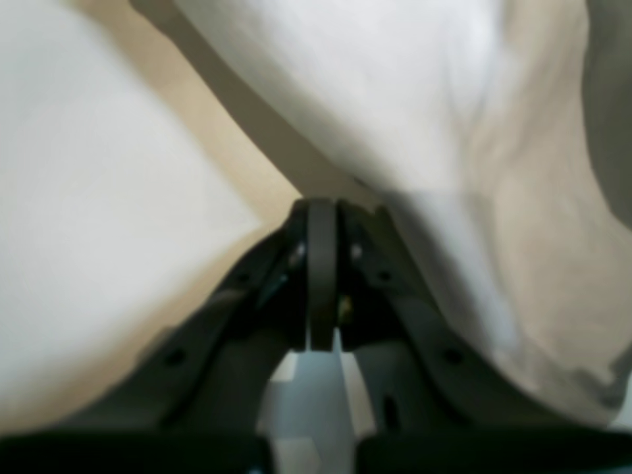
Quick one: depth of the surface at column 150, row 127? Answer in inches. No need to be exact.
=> 5 in
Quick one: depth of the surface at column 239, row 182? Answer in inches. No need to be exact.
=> 5 in
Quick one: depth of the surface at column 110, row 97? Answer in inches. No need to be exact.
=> 5 in
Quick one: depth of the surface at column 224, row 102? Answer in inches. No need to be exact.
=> 5 in
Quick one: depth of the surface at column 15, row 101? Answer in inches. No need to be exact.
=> 5 in
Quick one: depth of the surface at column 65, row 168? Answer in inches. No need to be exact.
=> 5 in
